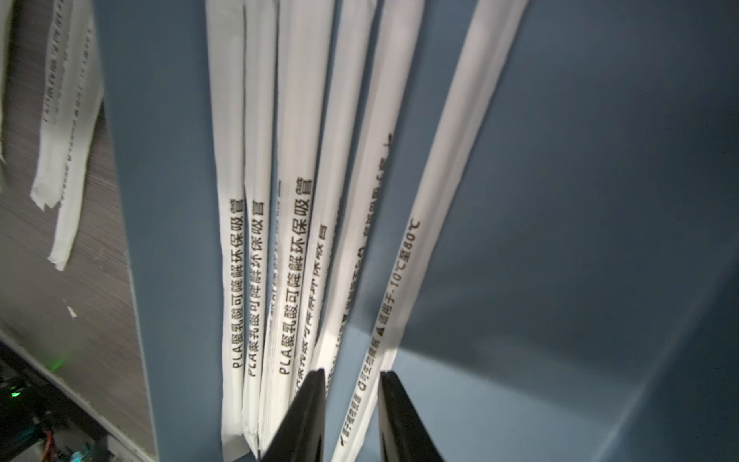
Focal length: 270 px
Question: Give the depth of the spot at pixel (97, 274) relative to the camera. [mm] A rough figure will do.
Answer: The depth of the spot at pixel (97, 274) is 183 mm.

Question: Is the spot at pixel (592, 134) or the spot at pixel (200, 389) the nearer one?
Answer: Of the spot at pixel (592, 134) and the spot at pixel (200, 389), nearest the camera position is the spot at pixel (592, 134).

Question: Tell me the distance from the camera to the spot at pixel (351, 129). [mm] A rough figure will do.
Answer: The camera's distance to the spot at pixel (351, 129) comes out to 89 mm.

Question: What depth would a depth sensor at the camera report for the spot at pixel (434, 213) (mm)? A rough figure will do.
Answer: Relative to the camera, the spot at pixel (434, 213) sits at a depth of 89 mm.

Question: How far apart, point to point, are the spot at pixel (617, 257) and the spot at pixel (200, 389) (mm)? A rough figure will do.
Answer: In the real scene, the spot at pixel (617, 257) and the spot at pixel (200, 389) are separated by 177 mm, point to point.

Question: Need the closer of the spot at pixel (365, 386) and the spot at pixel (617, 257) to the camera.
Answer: Of the spot at pixel (365, 386) and the spot at pixel (617, 257), the camera is closer to the spot at pixel (617, 257).

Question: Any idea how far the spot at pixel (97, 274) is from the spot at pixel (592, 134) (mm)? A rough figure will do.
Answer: As the crow flies, the spot at pixel (97, 274) to the spot at pixel (592, 134) is 281 mm.

